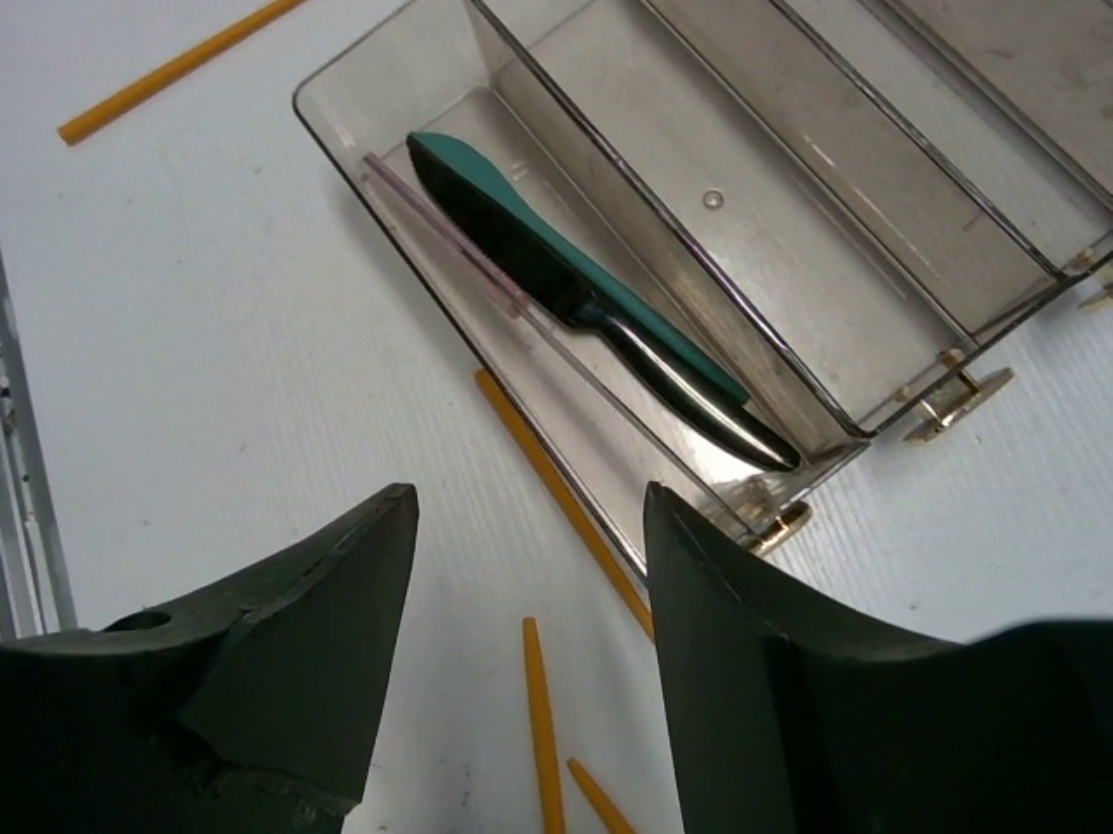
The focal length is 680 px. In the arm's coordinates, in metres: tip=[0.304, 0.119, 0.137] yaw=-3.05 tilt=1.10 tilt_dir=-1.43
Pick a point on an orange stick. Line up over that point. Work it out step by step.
Orange stick: pixel (206, 51)
Spot straight below the gripper: (571, 532)
Gap right in the image: about -0.180 m
Gap up in the image: about 0.231 m
Image right, in the arm's axes = (cos(yaw), sin(yaw)) = (cos(-3.05), sin(-3.05)) = (-0.996, -0.091)
Image up, in the arm's axes = (-sin(yaw), cos(yaw)) = (0.091, -0.996)
Move = gap right * image right + gap up * image up = -0.180 * (-0.996, -0.091) + 0.231 * (0.091, -0.996) = (0.200, -0.214) m
Goal = tip + move = (0.304, 0.119) + (0.200, -0.214) = (0.504, -0.095) m
Length of the move = sqrt(0.200^2 + (-0.214)^2) = 0.293 m
Lined up to begin with (within 0.02 m)? 0.293 >= 0.02, so no
